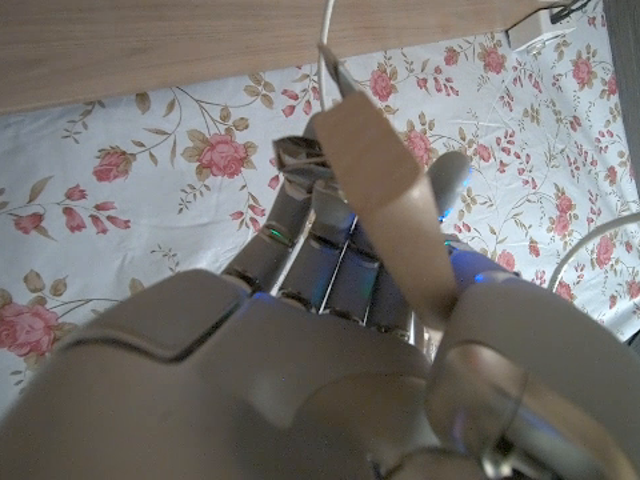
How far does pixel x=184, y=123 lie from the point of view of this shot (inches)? 16.5 in
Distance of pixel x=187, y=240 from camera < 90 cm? yes
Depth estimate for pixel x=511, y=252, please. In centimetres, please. 61.3 cm
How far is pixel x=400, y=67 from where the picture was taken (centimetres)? 52.8 cm
